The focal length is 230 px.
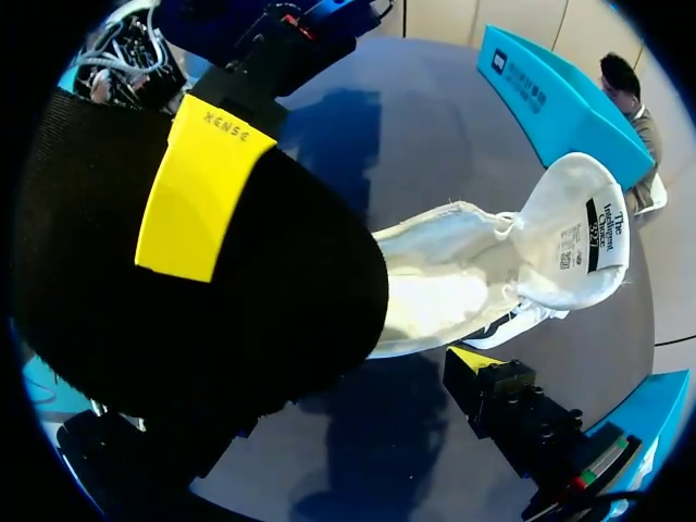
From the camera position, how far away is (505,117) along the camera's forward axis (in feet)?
0.94

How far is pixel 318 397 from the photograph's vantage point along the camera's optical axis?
0.618ft

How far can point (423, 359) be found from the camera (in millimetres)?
194

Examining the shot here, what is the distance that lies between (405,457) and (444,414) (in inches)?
2.32

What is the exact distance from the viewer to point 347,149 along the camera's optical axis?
27.0cm

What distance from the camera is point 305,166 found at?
266mm

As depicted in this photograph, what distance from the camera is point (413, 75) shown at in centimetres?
33.3

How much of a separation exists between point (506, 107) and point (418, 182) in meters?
0.31

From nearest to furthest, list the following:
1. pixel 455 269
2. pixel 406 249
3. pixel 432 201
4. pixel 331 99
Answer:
pixel 406 249, pixel 455 269, pixel 432 201, pixel 331 99

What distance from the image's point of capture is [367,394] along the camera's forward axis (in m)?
0.19

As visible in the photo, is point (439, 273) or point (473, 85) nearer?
point (439, 273)

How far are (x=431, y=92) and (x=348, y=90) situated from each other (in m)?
0.15

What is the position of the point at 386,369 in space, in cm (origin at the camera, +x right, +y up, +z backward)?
(2.1, -9.3, -19.3)

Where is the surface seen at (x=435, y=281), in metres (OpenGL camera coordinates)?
(0.059, -0.011, -0.181)

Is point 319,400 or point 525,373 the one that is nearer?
point 525,373

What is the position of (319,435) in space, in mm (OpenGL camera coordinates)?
(-43, -163, -176)

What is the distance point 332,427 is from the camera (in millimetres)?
178

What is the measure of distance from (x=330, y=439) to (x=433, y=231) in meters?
0.21

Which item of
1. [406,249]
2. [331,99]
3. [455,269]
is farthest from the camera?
[331,99]

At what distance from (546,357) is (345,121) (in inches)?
16.00

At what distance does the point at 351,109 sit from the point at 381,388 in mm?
378

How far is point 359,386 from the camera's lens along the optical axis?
0.19m

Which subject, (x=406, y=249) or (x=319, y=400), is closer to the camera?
(x=406, y=249)
